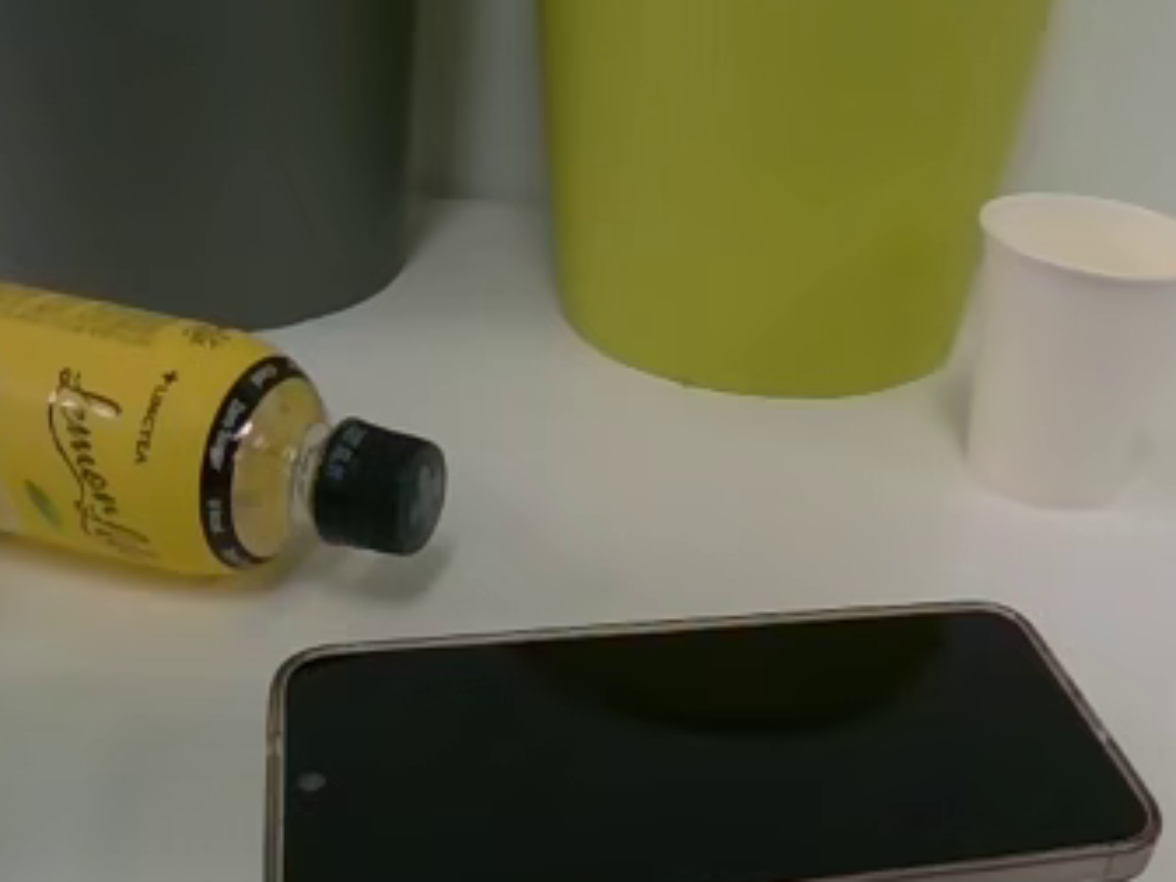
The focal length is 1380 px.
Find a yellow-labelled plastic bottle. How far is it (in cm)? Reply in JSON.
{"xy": [187, 446], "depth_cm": 32.0}
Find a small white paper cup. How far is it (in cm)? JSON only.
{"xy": [1072, 323], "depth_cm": 39.5}
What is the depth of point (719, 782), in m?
0.256
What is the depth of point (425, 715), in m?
0.263
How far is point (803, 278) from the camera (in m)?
0.458
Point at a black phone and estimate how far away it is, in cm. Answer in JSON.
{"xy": [418, 806], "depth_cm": 24.2}
